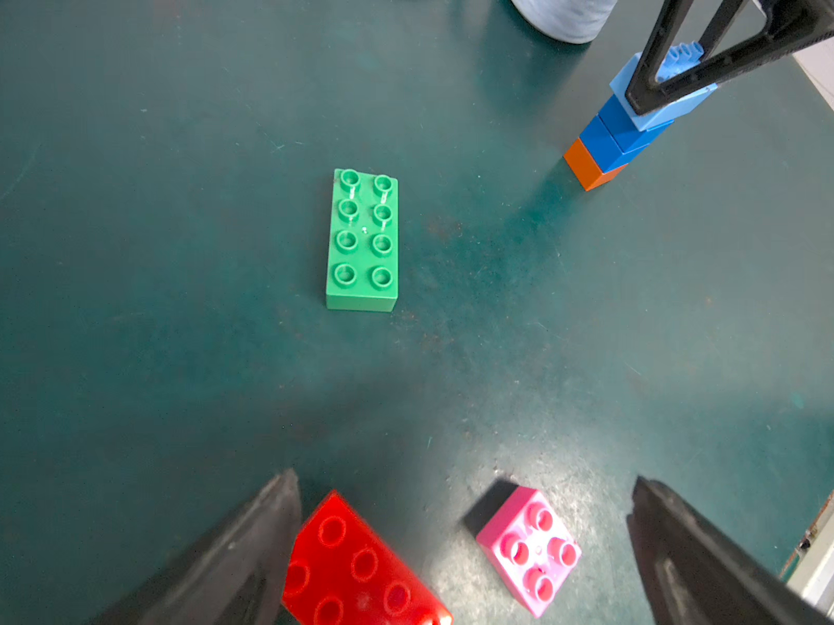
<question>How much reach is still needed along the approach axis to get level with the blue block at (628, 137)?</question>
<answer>6.8 in.</answer>
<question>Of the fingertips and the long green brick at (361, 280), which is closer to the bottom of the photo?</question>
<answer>The fingertips.</answer>
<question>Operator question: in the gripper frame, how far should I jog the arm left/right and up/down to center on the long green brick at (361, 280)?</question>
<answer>1.9 in left, 1.0 in up.</answer>
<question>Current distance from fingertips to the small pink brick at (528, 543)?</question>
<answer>2.6 in.</answer>
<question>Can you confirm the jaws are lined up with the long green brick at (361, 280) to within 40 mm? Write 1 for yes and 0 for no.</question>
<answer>0</answer>
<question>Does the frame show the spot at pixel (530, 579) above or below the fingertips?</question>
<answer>Below.</answer>
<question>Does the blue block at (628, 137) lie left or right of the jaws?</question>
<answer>Right.</answer>
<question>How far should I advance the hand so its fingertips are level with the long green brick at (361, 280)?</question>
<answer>3.3 in.</answer>
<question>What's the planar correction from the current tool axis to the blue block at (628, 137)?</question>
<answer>3.9 in right, 3.0 in up.</answer>
